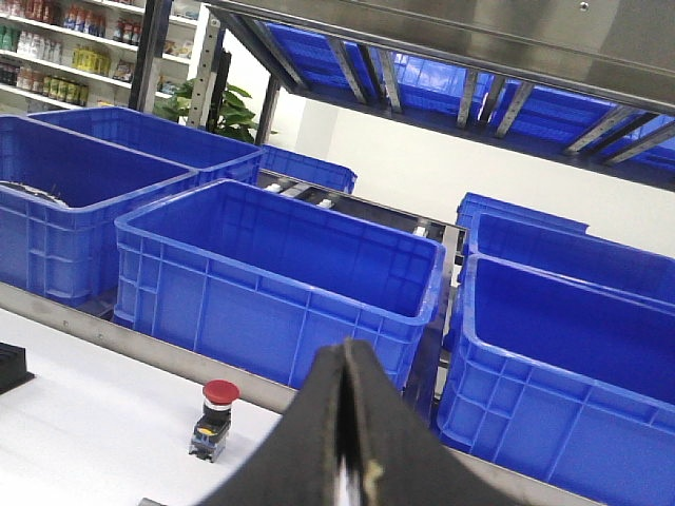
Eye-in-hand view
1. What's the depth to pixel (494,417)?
59.1 cm.
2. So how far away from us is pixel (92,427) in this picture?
54.2 cm.
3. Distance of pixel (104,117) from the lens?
123.7 cm.
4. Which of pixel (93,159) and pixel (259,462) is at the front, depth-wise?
Pixel (259,462).
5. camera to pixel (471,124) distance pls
208.5 cm.
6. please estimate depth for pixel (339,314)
60.6 cm.
